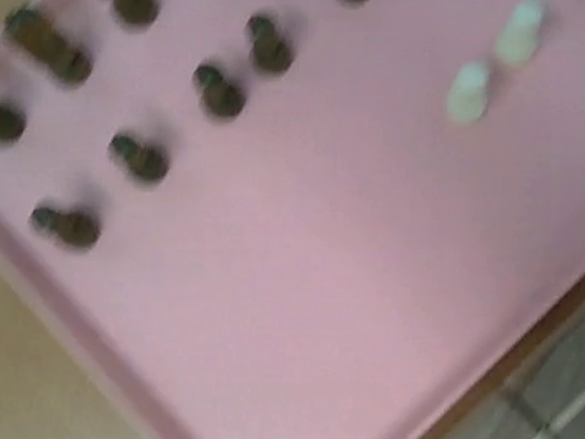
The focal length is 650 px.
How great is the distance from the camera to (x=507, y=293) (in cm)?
22.9

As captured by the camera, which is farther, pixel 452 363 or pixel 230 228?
pixel 230 228

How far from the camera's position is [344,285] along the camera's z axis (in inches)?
9.43

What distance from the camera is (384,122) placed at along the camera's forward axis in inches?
9.90

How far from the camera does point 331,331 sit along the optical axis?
9.30 inches

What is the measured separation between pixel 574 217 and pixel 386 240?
0.07 meters

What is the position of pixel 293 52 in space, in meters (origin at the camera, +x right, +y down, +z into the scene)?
(0.001, -0.065, 0.263)

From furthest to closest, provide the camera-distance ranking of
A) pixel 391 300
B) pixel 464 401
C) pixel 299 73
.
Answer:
pixel 299 73 → pixel 391 300 → pixel 464 401

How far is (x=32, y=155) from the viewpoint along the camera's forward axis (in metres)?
0.27

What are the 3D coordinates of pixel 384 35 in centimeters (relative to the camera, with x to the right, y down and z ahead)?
(3.7, -7.2, 25.9)

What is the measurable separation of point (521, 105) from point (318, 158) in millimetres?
80

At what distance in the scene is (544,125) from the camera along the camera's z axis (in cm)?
24.2

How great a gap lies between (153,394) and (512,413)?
128 mm

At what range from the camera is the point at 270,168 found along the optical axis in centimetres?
25.4

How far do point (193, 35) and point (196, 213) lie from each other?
0.238ft

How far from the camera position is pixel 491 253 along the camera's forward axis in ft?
0.77

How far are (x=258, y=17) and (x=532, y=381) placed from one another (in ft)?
0.52

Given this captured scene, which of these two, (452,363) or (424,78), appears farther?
(424,78)

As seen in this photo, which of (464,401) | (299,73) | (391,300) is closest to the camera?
(464,401)

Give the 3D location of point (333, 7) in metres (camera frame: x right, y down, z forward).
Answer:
(0.017, -0.083, 0.265)

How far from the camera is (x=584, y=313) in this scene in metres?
0.20

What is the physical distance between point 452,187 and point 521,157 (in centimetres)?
2.8

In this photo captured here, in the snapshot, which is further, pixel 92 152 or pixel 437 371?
pixel 92 152
